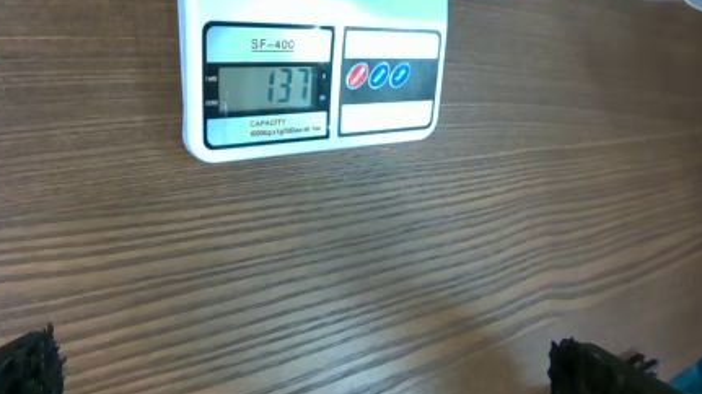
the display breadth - 0.8in
